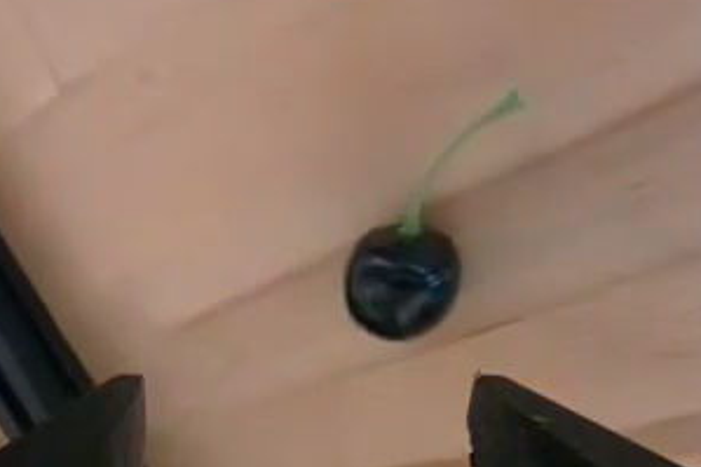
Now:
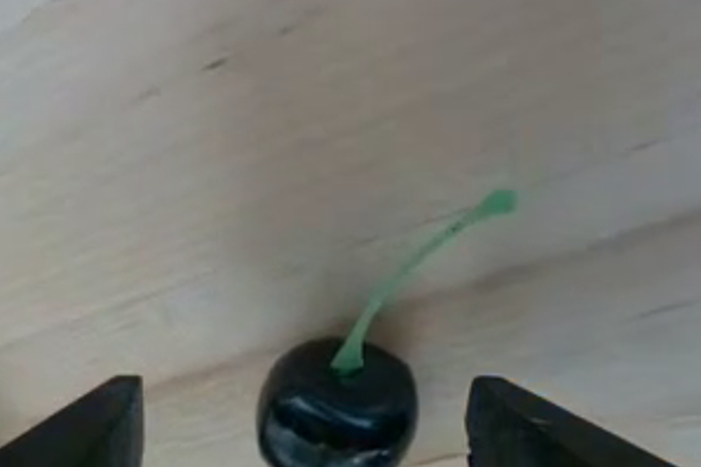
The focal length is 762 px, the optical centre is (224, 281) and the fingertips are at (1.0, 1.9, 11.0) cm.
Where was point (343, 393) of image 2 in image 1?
[407, 250]
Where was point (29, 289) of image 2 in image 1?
[168, 216]
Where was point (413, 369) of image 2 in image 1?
[458, 249]
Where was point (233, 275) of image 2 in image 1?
[318, 190]
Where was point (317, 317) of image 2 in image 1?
[382, 213]
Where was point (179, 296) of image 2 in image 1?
[279, 211]
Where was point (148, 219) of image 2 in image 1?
[257, 150]
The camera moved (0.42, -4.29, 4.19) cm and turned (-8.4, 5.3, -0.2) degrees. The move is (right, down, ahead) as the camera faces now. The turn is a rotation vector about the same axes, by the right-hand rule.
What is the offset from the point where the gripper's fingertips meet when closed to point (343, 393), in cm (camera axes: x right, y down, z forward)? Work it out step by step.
In image 1: (407, 250)
Lens distortion: small
Without the rotation = (407, 250) rotated by (8.4, -5.3, 0.2) degrees = (336, 139)
Disparity in y = 139 - 393 = -254 px
Pixels from centre = 139 - 281 = -142 px
Depth = (focal length * move down - pixels from centre * move ahead) / disparity = (762 * (-4.29) - (-142) * 4.19) / (-254) = (-3268.98 - (-594.98)) / (-254) = -2674 / (-254) = 10.5 cm
Right of the camera = (x - centre x) * depth / focal length = (343 - 224) * 10.5 / 762 = 1.6 cm
Down from the camera = (y - centre y) * depth / focal length = (393 - 281) * 10.5 / 762 = 1.5 cm
Offset = (right, down, depth) - fingertips = (1.6, 1.5, 10.5) - (1.0, 1.9, 11.0) = (0.6, -0.4, -0.5) cm
Between the fingers? yes
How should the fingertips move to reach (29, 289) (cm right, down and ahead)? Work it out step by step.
In image 1: (168, 216)
Lens distortion: small
Without the rotation = (168, 216) rotated by (8.4, -5.3, 0.2) degrees = (95, 99)
Disparity in y = 99 - 289 = -190 px
Pixels from centre = 99 - 281 = -182 px
Depth = (focal length * move down - pixels from centre * move ahead) / disparity = (762 * (-4.29) - (-182) * 4.19) / (-190) = (-3268.98 - (-762.58)) / (-190) = -2506.4 / (-190) = 13.2 cm
Right of the camera = (x - centre x) * depth / focal length = (29 - 224) * 13.2 / 762 = -3.4 cm
Down from the camera = (y - centre y) * depth / focal length = (289 - 281) * 13.2 / 762 = 0.1 cm
Offset = (right, down, depth) - fingertips = (-3.4, 0.1, 13.2) - (1.0, 1.9, 11.0) = (-4.4, -1.8, 2.2) cm
Between the fingers? no
